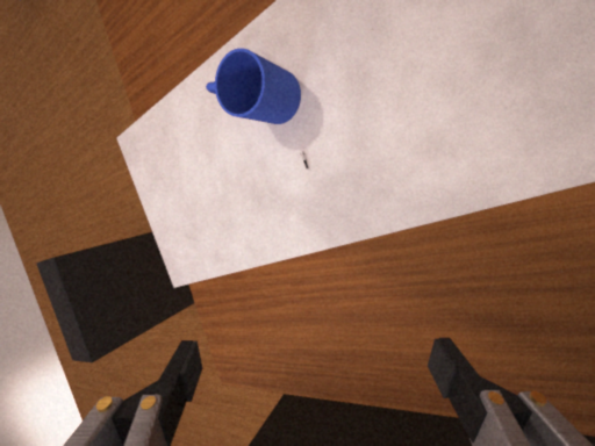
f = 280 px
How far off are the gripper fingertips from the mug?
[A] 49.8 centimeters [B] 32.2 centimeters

[B] 32.2 centimeters

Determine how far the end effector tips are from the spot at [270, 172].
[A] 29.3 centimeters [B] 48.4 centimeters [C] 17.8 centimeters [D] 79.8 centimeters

[A] 29.3 centimeters

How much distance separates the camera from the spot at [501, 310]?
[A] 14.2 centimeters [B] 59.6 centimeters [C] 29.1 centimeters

[C] 29.1 centimeters

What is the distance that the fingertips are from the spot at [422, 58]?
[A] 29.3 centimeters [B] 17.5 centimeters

[A] 29.3 centimeters

